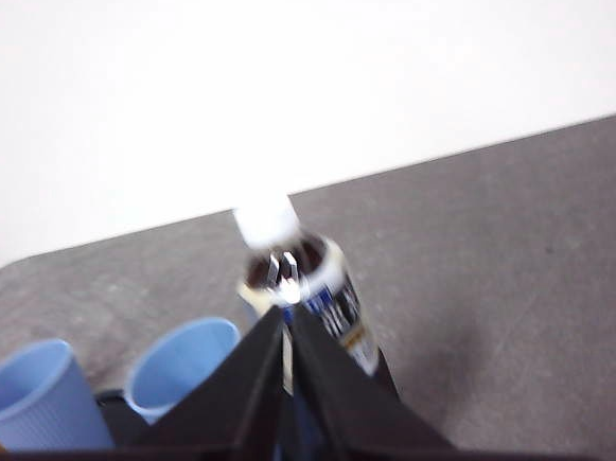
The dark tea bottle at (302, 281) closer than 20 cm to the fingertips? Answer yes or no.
yes
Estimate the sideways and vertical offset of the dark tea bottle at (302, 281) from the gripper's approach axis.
right by 0.8 cm, then down by 5.2 cm
